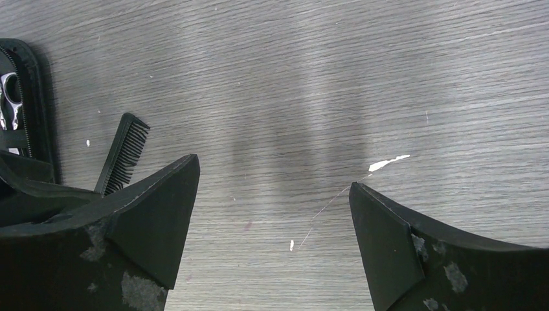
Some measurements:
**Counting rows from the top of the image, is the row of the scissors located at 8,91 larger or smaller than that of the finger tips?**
smaller

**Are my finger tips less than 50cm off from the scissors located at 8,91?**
yep

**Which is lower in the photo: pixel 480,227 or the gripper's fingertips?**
pixel 480,227

